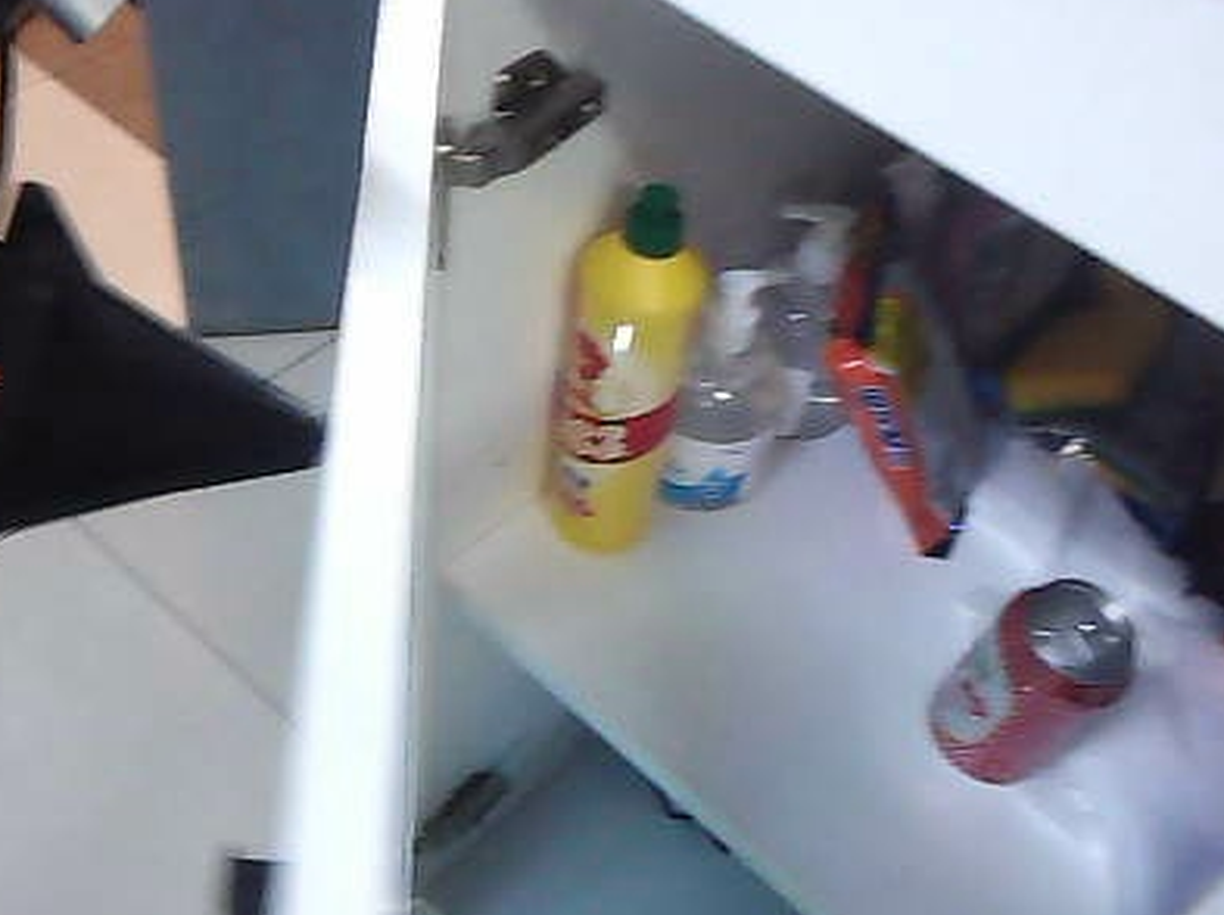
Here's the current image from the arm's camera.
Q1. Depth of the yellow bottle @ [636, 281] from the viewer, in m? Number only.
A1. 0.654

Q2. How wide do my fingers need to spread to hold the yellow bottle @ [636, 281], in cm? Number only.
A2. 5.8

